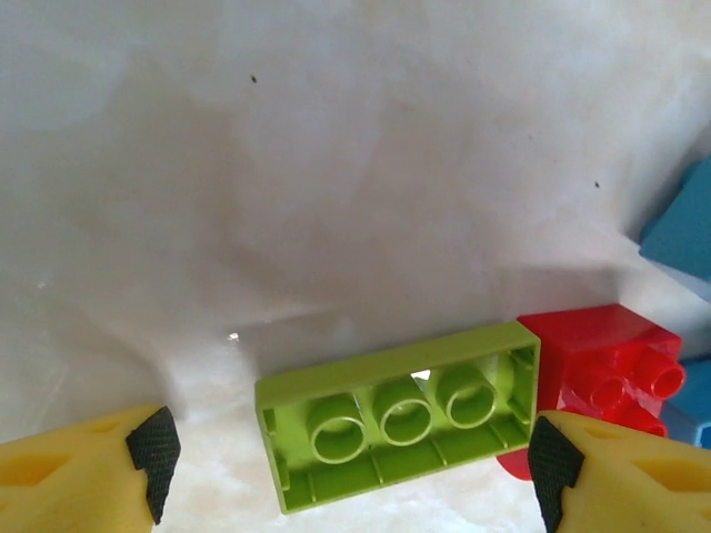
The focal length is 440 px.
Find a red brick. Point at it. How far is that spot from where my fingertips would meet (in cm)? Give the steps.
Where the fingertips would meet: at (351, 429), depth ≈ 9.4 cm
Red brick: at (600, 372), depth ≈ 9.4 cm
Forward = object depth − fingertip depth = 9.4 − 9.4 = 0.0 cm
Right of the fingertips ≈ 5.4 cm
Down from the fingertips ≈ -1.2 cm
Straight-line distance = √(forward² + right² + down²) = √(0.0² + 5.4² + (-1.2)²) = 5.5 cm
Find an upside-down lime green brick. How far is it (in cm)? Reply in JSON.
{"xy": [400, 413], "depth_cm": 10.3}
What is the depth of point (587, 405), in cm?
10.0
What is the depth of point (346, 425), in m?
0.10
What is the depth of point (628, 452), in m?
0.07
